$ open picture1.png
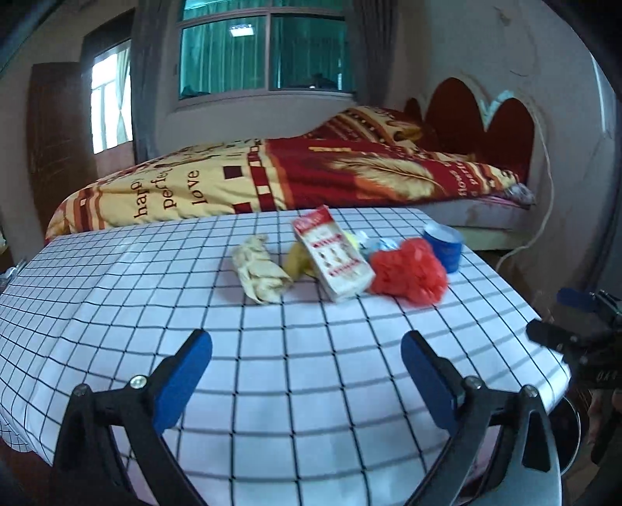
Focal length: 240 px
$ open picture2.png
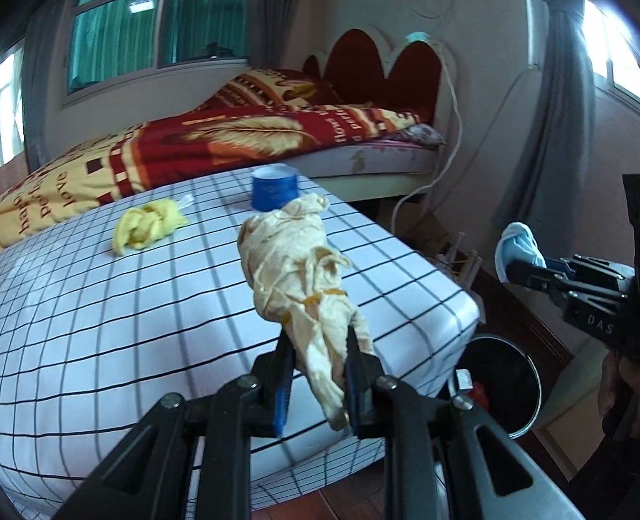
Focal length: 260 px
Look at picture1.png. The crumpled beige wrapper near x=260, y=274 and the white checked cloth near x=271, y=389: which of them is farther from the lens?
crumpled beige wrapper

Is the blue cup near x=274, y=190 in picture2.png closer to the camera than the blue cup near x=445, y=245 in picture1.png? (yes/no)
No

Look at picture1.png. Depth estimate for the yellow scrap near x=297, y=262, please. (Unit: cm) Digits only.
30

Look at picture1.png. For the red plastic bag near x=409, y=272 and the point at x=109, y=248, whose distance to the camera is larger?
point at x=109, y=248

